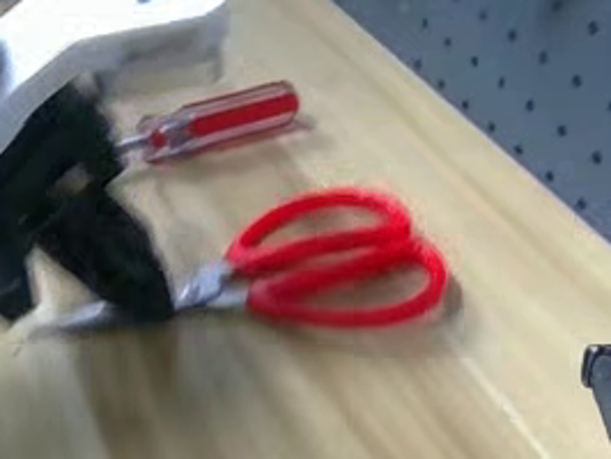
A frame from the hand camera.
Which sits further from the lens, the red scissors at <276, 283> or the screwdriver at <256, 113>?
The screwdriver.
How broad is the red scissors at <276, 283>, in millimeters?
90 mm.
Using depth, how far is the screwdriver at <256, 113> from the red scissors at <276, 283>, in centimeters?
11.8 cm.
